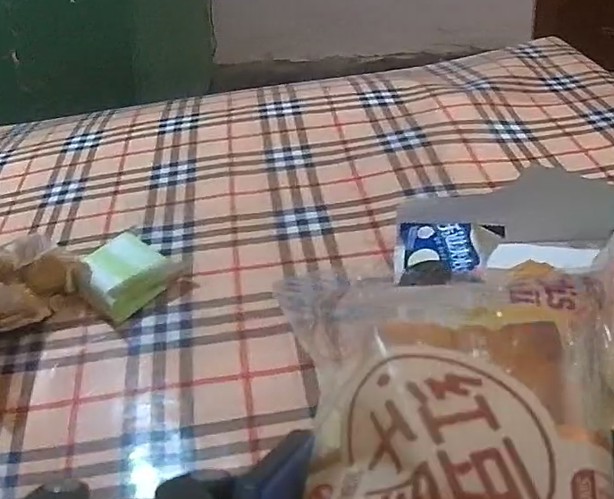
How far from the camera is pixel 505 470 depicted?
9.7 centimetres

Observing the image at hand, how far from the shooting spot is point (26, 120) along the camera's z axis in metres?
0.842

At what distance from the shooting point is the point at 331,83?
27.04 inches

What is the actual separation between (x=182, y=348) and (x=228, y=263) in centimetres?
8.4

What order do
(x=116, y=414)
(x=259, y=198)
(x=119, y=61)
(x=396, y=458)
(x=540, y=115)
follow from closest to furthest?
(x=396, y=458) < (x=116, y=414) < (x=259, y=198) < (x=540, y=115) < (x=119, y=61)

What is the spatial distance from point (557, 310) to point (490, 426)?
0.033m

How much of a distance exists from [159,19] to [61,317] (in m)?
0.694

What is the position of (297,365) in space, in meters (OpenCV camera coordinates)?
(-0.006, 0.061, 0.354)

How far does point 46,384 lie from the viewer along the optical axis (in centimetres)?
35.6

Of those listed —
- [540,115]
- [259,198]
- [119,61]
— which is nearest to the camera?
[259,198]

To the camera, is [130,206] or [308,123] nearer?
[130,206]

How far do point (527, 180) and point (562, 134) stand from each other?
0.173m

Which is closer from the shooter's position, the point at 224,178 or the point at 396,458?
the point at 396,458

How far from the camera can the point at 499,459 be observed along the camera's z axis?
0.099m

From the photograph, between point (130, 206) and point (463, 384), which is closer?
point (463, 384)

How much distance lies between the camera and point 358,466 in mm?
108

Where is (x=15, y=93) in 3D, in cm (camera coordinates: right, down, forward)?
(-40.1, -20.8, 82.4)

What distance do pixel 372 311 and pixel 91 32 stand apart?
790 mm

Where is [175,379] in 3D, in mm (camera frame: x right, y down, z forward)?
(-72, 68, 351)

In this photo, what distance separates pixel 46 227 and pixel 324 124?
10.24 inches

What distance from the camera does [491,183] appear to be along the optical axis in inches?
19.50

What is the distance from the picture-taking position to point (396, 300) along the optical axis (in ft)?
0.426

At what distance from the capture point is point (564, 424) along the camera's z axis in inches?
4.10
